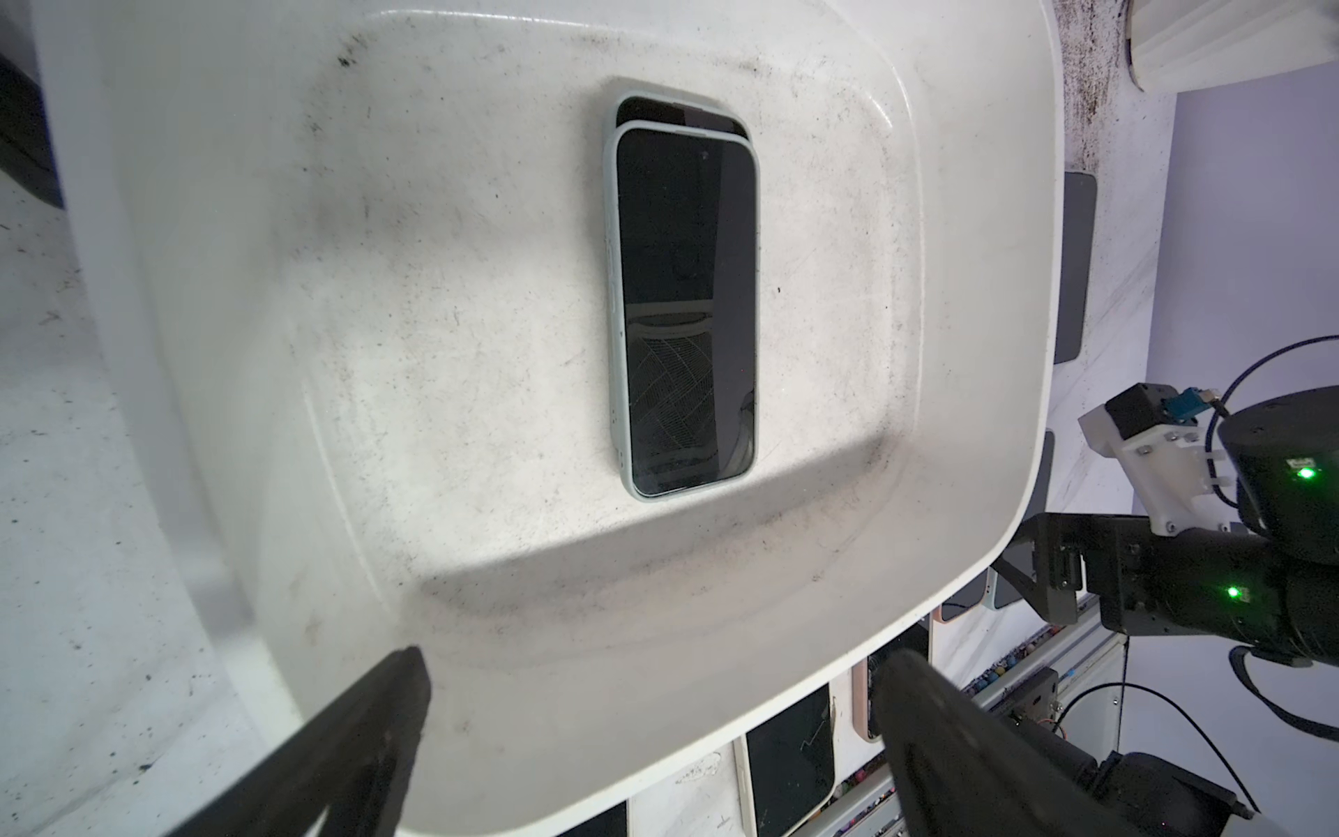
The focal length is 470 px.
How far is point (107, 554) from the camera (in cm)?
14.8
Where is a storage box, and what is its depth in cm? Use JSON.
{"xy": [361, 363], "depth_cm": 17.3}
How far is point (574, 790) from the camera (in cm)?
15.0
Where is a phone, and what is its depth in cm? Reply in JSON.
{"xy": [685, 310], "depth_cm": 21.7}
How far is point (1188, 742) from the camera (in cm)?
58.2
